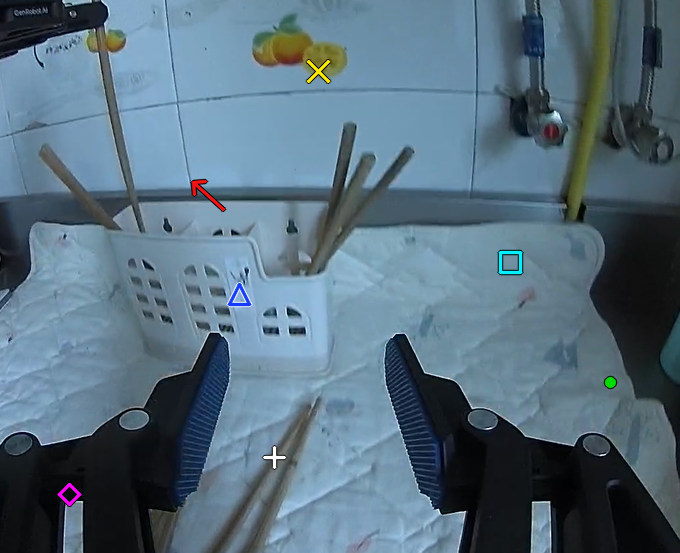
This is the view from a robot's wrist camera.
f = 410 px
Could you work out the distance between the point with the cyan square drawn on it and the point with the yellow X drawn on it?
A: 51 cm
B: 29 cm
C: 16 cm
B
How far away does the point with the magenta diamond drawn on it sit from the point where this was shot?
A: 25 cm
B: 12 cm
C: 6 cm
C
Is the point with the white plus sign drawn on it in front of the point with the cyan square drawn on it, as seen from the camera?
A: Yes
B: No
A
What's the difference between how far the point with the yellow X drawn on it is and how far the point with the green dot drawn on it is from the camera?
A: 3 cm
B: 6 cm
B
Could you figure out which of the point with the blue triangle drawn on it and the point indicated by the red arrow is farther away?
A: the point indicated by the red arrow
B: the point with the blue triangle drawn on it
A
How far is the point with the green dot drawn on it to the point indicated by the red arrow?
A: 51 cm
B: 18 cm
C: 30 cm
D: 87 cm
A
